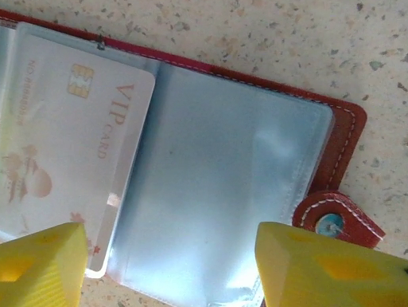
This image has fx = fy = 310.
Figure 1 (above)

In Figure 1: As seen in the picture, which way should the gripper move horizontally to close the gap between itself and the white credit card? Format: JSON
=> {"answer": "left"}
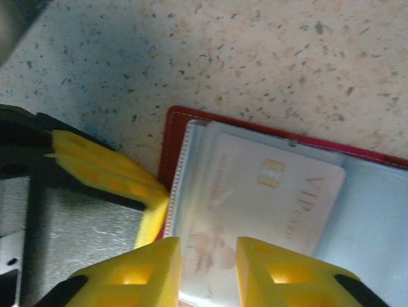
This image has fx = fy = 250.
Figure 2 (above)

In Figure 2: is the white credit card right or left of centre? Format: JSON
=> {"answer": "right"}
